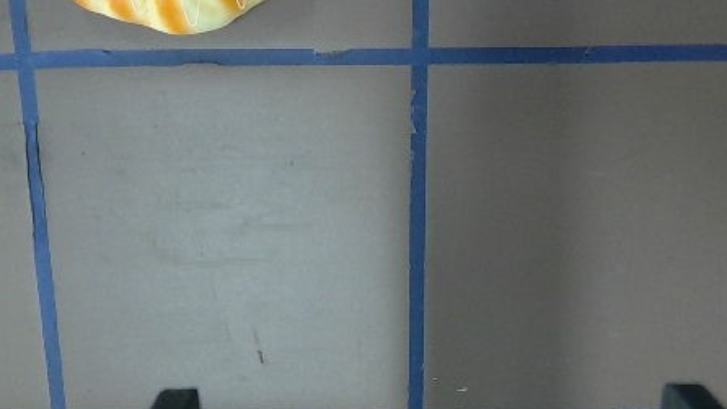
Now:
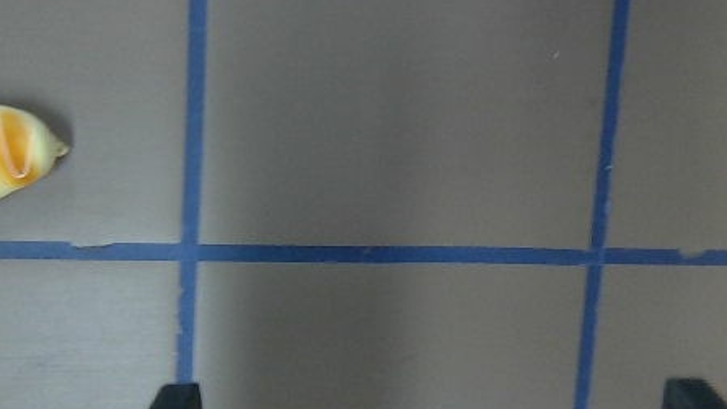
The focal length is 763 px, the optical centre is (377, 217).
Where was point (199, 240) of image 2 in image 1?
[428, 44]
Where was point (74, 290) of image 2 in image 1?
[317, 94]
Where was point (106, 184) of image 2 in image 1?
out of view
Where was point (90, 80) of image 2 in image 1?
out of view
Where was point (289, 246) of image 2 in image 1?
[512, 48]
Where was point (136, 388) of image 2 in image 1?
[372, 185]
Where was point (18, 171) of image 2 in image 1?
out of view
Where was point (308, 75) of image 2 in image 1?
out of view
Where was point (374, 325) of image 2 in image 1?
[592, 124]
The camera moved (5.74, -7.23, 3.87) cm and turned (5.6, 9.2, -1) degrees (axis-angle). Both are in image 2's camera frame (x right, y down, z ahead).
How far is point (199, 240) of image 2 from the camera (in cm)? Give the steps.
Match in image 1: (428, 44)
Lens distortion: small
With the camera's turn undone = (428, 44) rotated by (-5.6, -9.2, 1) degrees = (308, 121)
Shift in y = 121 - 240 = -119 px
Pixels from centre = 121 - 217 = -96 px
Depth = (focal length × move down - pixels from centre × move ahead) / shift = (763 × (-7.23) - (-96) × 3.87) / (-119) = (-5516.49 - (-371.52)) / (-119) = -5144.97 / (-119) = 43.2 cm
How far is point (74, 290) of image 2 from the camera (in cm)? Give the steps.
Match in image 1: (317, 94)
Lens distortion: small
With the camera's turn undone = (317, 94) rotated by (-5.6, -9.2, 1) degrees = (194, 165)
Shift in y = 165 - 290 = -125 px
Pixels from centre = 165 - 217 = -52 px
Depth = (focal length × move down - pixels from centre × move ahead) / shift = (763 × (-7.23) - (-52) × 3.87) / (-125) = (-5516.49 - (-201.24)) / (-125) = -5315.25 / (-125) = 42.5 cm
